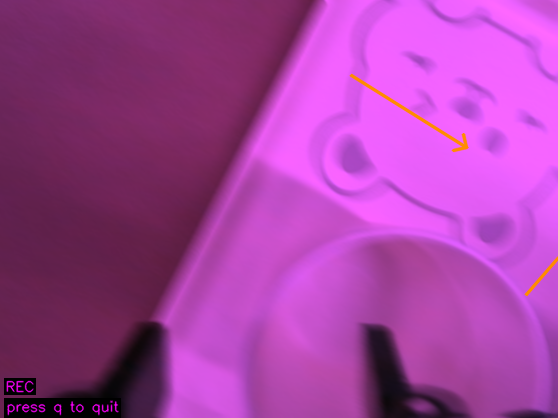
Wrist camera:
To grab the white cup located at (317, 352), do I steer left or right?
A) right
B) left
A)
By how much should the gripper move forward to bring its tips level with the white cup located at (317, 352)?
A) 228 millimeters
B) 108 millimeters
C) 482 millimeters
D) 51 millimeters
D)
